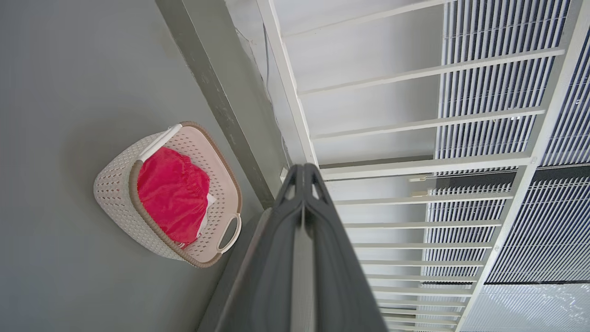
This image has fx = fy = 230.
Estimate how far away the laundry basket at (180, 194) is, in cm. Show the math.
Physical size ≈ 24.5 cm
Edge pixels: (134, 239), (221, 156)
Apparent size = √((221 − 134)² + (239 − 156)²) = 120 px
Distance from the camera = focal length × physical size ÷ apparent size = 230 × 24.5 ÷ 120 = 47.0 cm
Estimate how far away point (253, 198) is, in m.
0.944
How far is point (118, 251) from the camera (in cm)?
42.7
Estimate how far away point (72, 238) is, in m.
0.361
